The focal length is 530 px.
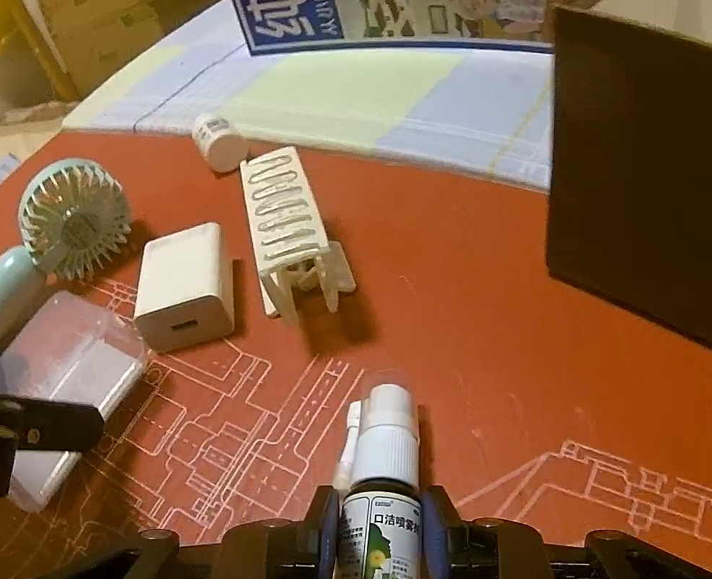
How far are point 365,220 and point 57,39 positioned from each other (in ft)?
4.362

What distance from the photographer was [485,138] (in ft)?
0.980

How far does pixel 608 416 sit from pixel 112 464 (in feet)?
0.639

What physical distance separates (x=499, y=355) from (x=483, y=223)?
0.077m

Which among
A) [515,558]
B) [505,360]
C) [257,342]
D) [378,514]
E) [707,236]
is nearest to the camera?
[515,558]

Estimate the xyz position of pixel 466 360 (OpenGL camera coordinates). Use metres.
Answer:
(0.042, -0.027, -0.204)

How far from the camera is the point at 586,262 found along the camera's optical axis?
204mm

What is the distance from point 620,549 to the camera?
76 millimetres

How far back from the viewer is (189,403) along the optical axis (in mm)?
214

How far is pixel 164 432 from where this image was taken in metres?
0.206

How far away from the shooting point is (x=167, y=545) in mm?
81

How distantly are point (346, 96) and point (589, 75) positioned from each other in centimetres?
23.3

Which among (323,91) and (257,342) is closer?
(257,342)

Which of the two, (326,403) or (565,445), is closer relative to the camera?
(565,445)

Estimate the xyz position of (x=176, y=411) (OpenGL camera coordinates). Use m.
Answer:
(-0.074, -0.049, -0.212)

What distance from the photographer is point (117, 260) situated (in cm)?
29.2

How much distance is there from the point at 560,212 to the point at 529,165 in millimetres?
90

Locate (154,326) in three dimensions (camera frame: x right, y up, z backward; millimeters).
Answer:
(-87, -14, -224)

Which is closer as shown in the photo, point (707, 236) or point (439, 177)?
point (707, 236)

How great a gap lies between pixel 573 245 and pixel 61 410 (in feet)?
0.659

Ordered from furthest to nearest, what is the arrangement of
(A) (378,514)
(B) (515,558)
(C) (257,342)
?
(C) (257,342)
(A) (378,514)
(B) (515,558)

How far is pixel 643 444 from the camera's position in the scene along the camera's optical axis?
16.6cm

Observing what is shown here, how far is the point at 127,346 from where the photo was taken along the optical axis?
209 millimetres
